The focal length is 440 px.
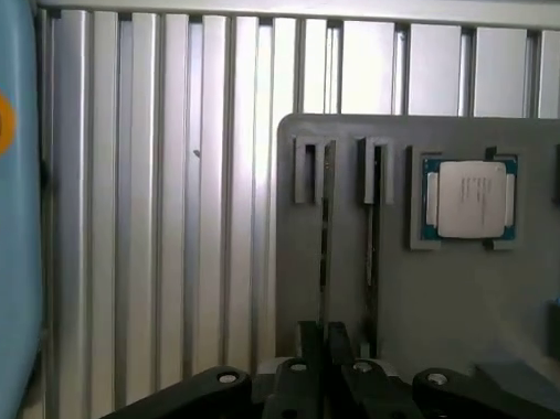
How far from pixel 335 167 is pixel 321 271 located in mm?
60

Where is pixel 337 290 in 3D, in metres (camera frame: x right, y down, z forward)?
(0.033, 0.046, 0.248)

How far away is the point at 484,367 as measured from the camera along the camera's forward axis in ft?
0.815

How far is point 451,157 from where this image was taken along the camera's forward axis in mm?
244

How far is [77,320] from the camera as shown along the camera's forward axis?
0.256 meters

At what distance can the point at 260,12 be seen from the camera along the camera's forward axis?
249mm

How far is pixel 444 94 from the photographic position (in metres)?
0.252

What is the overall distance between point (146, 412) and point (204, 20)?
0.223 m

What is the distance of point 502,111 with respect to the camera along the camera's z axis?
253 millimetres

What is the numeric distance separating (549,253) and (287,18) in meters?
0.206

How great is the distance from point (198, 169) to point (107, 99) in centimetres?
6.6

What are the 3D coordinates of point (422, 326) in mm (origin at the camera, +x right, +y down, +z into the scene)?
(82, 68, 250)

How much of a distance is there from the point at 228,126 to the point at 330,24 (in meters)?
0.085

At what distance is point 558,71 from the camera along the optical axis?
0.254m

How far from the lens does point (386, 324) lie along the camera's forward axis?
0.250 meters

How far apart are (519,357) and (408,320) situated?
71 mm

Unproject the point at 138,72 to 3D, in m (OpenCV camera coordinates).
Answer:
(-0.082, -0.080, 0.251)

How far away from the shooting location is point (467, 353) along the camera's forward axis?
0.826 feet
